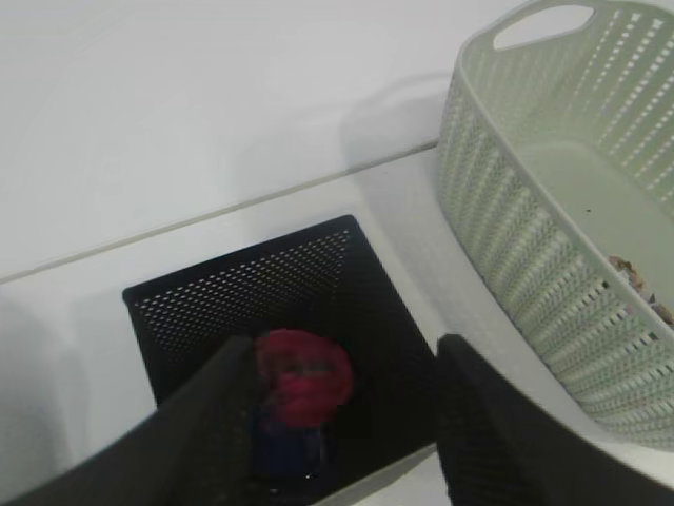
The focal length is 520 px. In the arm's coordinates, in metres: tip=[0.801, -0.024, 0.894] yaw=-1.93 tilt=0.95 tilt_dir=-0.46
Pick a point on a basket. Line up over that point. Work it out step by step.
Basket: pixel (555, 179)
Where the gripper would land: (303, 467)
Error right in the picture ≈ 0.153 m
Error up in the picture ≈ 0.173 m
Picture right, in the arm's axes = (cos(yaw), sin(yaw)) = (cos(-1.93), sin(-1.93)) = (-0.352, -0.936)
Picture up, in the arm's axes = (-sin(yaw), cos(yaw)) = (0.936, -0.352)
Move = error right * picture right + error up * picture up = 0.153 * (-0.352, -0.936) + 0.173 * (0.936, -0.352) = (0.108, -0.204) m
Goal = tip + move = (0.801, -0.024) + (0.108, -0.204) = (0.909, -0.228) m
Length of the move = sqrt(0.108^2 + (-0.204)^2) = 0.231 m
Lined up to begin with (within 0.02 m)? 0.231 >= 0.02, so no
